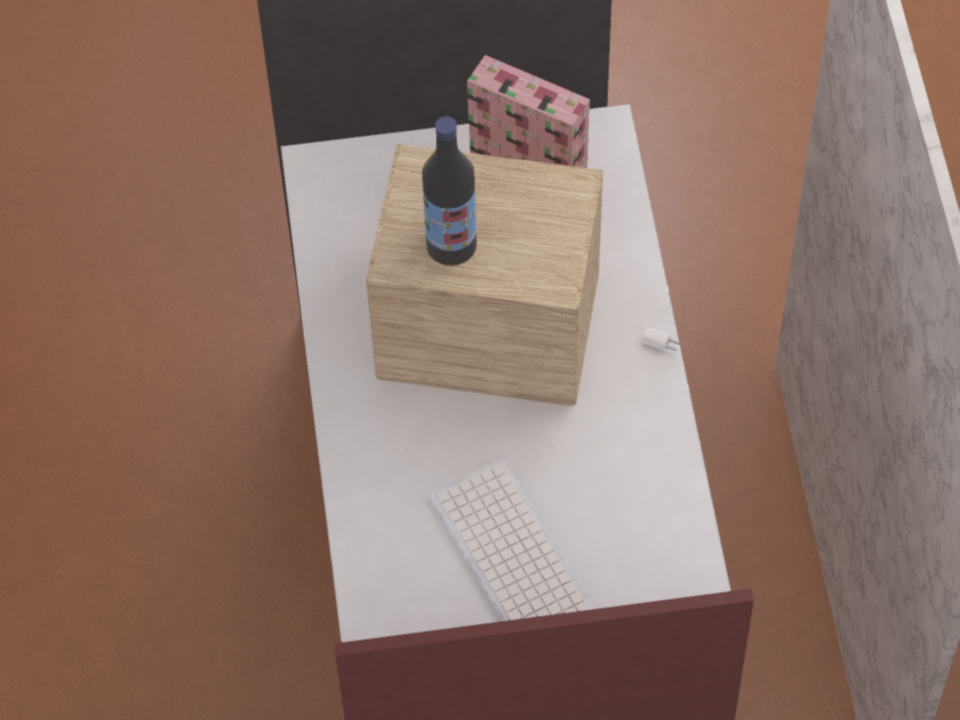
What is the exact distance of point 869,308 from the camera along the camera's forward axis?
4.334 meters

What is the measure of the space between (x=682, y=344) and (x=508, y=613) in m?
1.468

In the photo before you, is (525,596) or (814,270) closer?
(525,596)

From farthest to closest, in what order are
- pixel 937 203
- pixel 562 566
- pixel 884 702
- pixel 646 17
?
pixel 646 17 → pixel 884 702 → pixel 562 566 → pixel 937 203

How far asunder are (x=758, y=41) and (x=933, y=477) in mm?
1918

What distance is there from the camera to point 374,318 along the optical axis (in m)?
4.057

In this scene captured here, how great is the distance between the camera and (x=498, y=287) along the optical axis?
3.960 metres

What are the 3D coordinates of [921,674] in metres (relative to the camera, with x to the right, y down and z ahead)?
(0.708, 0.504, 4.289)

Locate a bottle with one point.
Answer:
(449, 199)

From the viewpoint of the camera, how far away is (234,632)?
5.029 meters

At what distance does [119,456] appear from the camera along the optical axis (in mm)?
5230

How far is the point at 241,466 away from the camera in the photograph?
521.4 cm

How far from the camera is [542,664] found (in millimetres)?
3946

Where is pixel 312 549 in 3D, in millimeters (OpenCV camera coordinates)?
(-321, 363, 5117)

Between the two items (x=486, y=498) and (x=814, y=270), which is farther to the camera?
(x=814, y=270)

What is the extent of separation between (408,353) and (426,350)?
0.033m

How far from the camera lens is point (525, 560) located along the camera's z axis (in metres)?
4.024

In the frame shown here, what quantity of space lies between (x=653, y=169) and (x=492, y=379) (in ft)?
4.966
